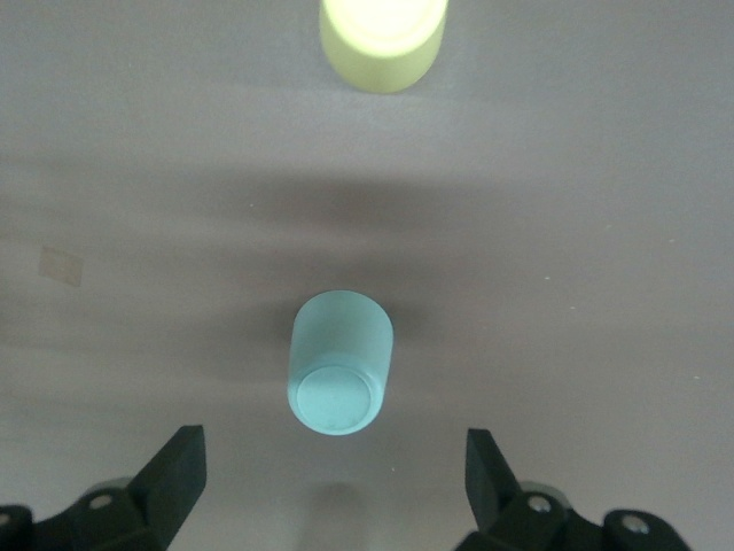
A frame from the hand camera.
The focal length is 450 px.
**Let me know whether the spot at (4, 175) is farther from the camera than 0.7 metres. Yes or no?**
No.

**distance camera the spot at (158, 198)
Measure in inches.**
12.0 inches.

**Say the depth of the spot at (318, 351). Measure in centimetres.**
25.9 centimetres.

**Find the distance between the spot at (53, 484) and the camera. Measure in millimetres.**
379 millimetres.

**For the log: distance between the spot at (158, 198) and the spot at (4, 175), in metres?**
0.104 metres.

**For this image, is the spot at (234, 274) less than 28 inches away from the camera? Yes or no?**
Yes.

